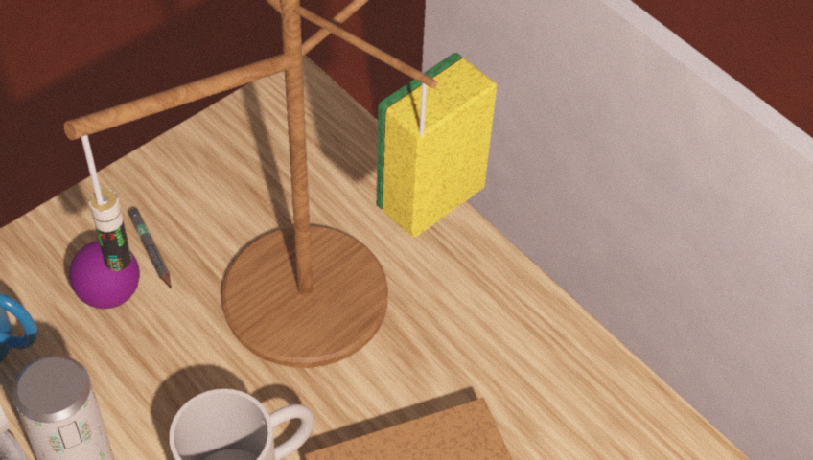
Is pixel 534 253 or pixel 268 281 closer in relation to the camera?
pixel 268 281

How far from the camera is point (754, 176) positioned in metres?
1.180

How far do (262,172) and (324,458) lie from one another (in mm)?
315

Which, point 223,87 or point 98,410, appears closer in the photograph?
point 223,87

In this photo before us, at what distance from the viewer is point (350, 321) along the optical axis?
114.1 centimetres

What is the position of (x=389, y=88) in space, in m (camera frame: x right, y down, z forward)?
(-0.028, -0.238, 2.352)

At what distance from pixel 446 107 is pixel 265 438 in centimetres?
30.8

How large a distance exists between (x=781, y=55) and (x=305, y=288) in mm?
1515

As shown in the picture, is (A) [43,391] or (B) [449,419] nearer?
(A) [43,391]

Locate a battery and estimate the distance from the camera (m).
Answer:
(110,230), 0.892 m

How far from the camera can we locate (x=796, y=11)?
249.0 centimetres

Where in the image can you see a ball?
(102,280)

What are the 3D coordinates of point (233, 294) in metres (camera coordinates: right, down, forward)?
(-0.143, 0.053, 1.153)

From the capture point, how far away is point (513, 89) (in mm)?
1406

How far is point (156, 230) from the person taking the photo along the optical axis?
1.207m

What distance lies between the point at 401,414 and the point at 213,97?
1.316 m

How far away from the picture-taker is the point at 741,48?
2.431 m

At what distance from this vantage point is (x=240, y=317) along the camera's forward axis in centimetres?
114.0

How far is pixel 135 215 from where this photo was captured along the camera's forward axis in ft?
3.953
